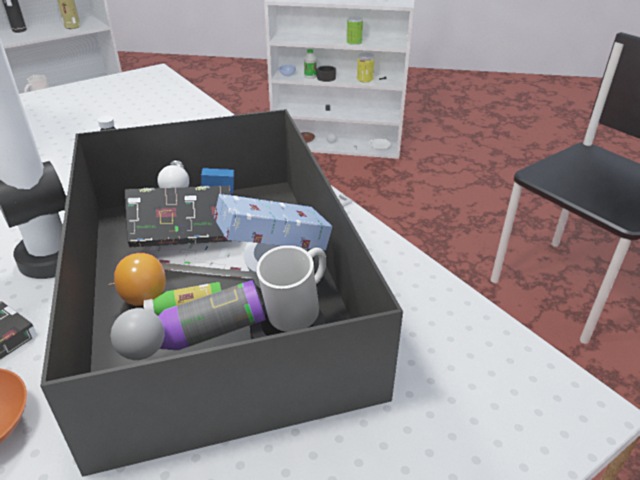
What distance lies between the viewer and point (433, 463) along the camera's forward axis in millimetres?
688

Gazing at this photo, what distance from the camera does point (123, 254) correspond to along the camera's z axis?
101.3cm

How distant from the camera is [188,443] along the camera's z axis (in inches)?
27.24

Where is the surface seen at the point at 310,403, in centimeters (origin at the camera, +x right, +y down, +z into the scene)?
(-1.2, 20.9, 71.4)

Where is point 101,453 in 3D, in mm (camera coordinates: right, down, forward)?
(-257, 251, 658)

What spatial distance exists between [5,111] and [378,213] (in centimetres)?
182.1

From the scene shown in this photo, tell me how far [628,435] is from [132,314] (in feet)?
2.15

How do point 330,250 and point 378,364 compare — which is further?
point 330,250

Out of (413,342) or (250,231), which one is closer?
(250,231)

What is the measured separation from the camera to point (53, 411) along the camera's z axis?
59.7cm

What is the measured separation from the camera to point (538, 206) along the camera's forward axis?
253.1 centimetres

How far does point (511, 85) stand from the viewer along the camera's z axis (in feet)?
12.10

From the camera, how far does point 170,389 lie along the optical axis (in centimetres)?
62.7

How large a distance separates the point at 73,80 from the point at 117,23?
195.9cm

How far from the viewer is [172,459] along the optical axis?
69.2 centimetres

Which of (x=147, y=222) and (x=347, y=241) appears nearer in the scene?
(x=347, y=241)
